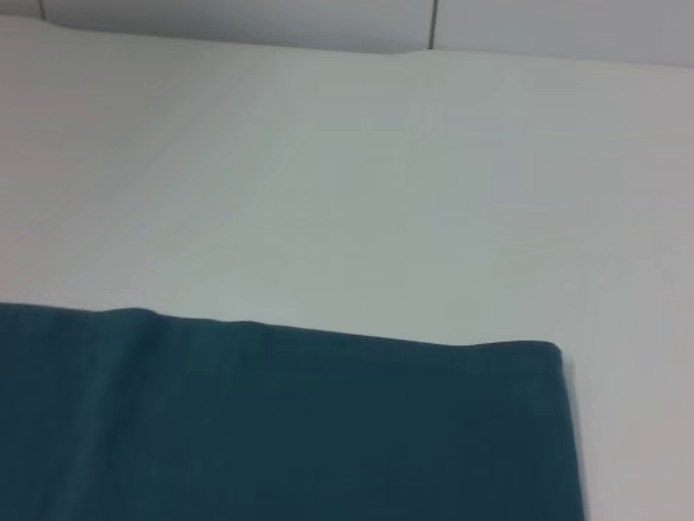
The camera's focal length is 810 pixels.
**Please report the distance between the lens and the spot at (332, 481). Use cm.**
Around 35.9 cm.

**How far into the scene is the spot at (211, 240), counting from the camera (cm)?**
51.6 cm or so.

**Depth of the spot at (0, 188) minus depth of the spot at (552, 460) (cm)?**
Depth difference is 18.4 cm.

**Camera distance of the spot at (121, 386) (cm)?**
Estimated at 40.3 cm.

